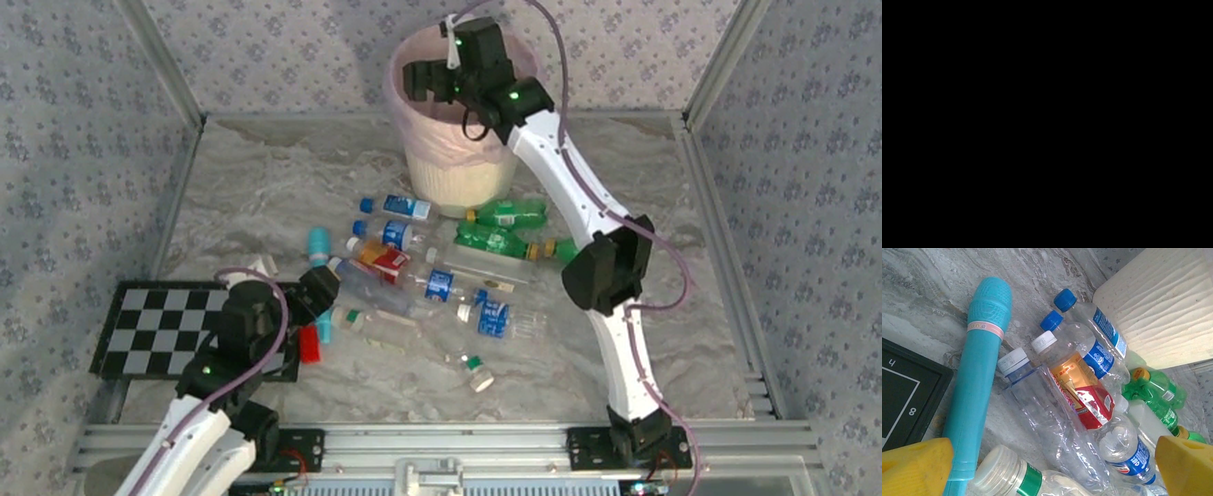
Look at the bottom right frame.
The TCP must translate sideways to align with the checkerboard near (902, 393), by 101mm to the left.
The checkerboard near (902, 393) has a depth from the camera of 136mm.
